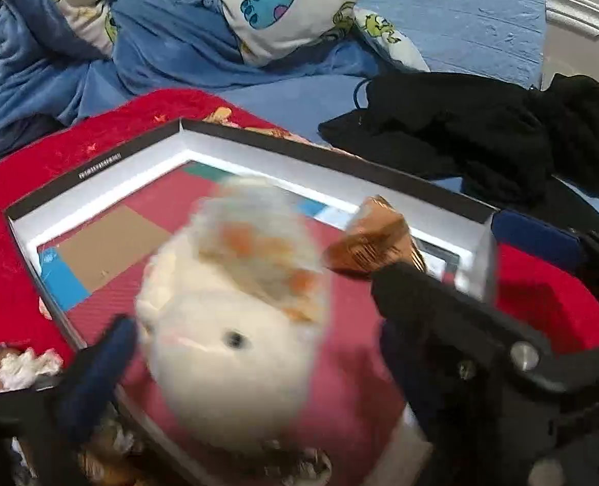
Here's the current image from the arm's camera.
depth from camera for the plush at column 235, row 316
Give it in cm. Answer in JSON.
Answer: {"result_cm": 9.2}
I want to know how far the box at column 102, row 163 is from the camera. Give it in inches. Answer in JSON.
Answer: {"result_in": 9.6}
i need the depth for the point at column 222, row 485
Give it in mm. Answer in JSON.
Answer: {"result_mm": 89}
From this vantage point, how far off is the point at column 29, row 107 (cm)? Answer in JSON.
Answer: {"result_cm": 41.4}
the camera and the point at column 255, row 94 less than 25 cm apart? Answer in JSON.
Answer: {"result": false}
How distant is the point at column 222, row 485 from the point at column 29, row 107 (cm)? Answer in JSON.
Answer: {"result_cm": 70.7}
